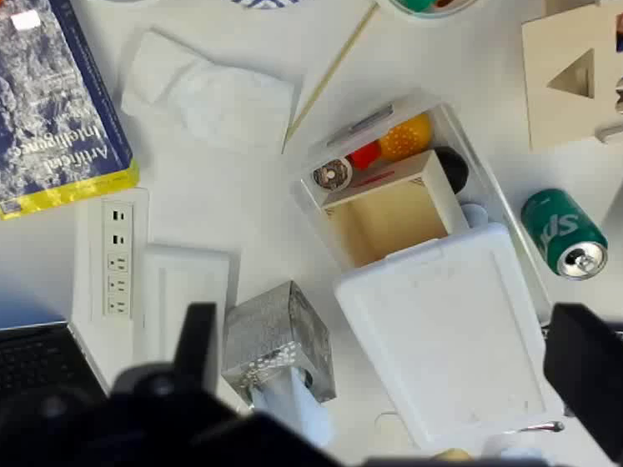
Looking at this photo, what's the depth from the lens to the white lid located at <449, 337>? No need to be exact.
75cm
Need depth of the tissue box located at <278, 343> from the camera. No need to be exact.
74cm
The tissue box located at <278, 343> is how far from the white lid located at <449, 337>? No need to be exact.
21cm
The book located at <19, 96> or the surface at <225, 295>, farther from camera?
the surface at <225, 295>
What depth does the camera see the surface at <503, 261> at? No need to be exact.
70cm
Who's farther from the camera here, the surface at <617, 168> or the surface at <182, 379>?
the surface at <617, 168>
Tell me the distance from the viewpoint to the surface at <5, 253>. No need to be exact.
80cm
